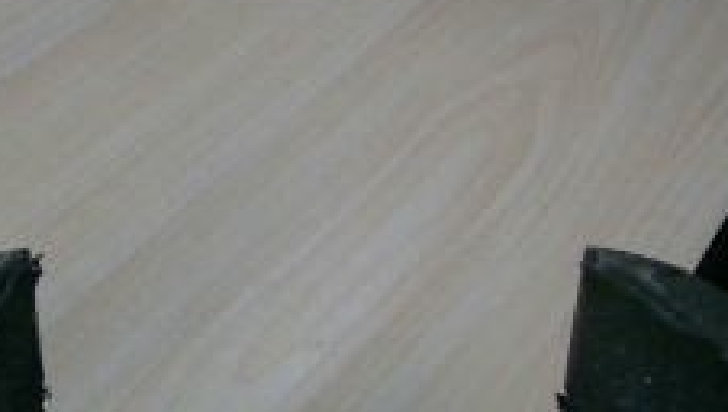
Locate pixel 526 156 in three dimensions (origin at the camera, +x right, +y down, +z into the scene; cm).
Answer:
(4.4, -1.4, 20.6)

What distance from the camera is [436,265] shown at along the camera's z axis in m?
0.178

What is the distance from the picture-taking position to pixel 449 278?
0.575 feet

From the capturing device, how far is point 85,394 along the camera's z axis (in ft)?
0.468

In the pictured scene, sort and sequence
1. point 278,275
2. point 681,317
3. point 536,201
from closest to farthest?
point 681,317 < point 278,275 < point 536,201

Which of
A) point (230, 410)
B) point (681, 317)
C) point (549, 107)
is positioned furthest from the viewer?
point (549, 107)

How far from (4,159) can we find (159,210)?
0.049 meters

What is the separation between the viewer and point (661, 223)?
0.195 meters

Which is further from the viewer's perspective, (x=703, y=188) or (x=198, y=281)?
(x=703, y=188)

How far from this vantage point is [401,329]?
0.164 meters

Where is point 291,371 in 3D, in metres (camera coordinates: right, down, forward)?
(-0.016, 0.037, 0.153)

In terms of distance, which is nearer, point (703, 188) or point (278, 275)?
point (278, 275)

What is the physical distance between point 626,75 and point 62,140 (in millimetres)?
173

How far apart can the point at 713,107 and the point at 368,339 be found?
0.446 feet

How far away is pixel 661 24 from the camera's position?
10.00 inches

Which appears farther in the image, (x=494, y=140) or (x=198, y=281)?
(x=494, y=140)

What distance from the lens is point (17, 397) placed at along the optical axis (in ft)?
0.267

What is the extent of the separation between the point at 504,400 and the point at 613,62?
129 millimetres

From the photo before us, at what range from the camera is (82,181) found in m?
0.181

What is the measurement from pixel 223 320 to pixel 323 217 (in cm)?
4.0

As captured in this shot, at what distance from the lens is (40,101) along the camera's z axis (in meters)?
0.199

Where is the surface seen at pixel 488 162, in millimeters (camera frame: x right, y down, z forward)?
(33, -12, 203)

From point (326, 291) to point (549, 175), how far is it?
0.242 ft
